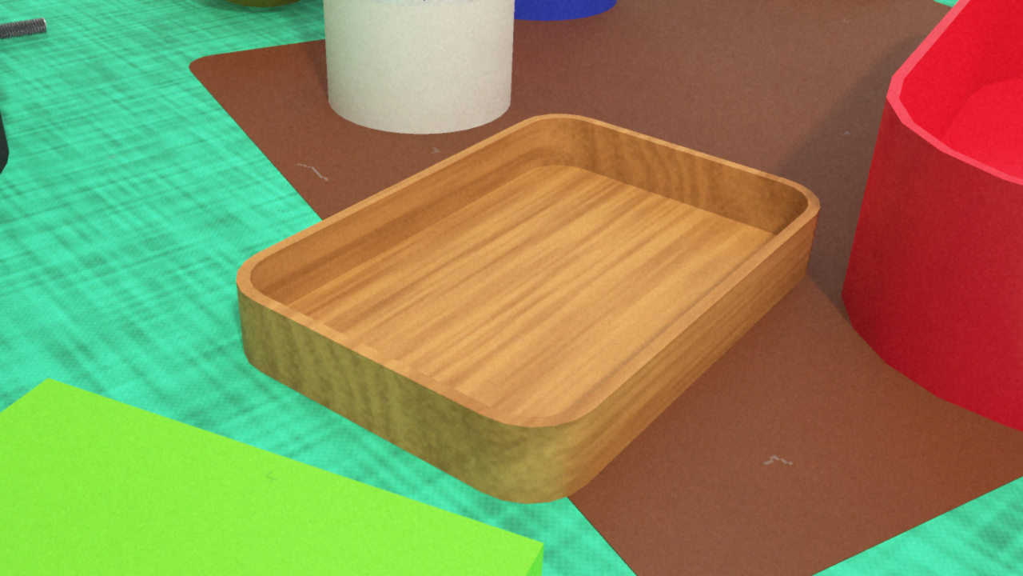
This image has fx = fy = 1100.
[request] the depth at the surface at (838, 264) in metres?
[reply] 0.277m
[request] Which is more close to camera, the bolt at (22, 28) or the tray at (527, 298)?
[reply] The tray
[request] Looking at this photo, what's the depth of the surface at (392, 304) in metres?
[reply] 0.248m
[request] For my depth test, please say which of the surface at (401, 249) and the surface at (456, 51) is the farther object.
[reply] The surface at (456, 51)
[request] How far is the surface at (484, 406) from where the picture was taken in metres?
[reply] 0.193m
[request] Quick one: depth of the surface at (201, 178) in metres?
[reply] 0.306m
